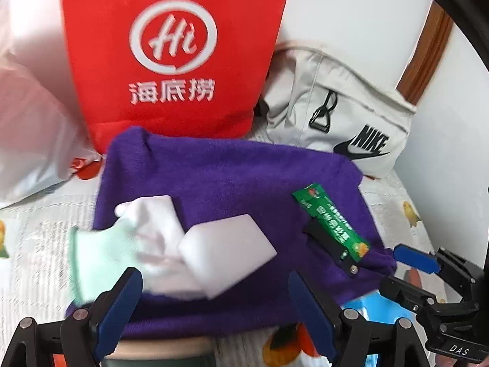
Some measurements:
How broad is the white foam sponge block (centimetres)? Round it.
I'd say 5 centimeters.
